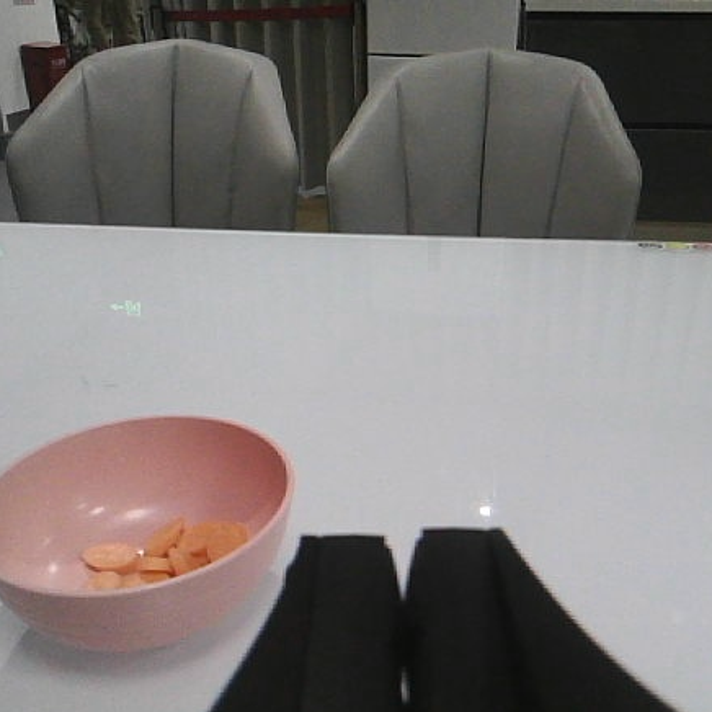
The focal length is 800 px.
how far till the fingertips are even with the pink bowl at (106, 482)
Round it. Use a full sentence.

Along where the gripper points, the separation between its tips and the pink bowl at (106, 482) is 26 centimetres.

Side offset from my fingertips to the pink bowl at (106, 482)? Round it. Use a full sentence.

The lateral move that lines the hand up with the pink bowl at (106, 482) is 14 centimetres left.

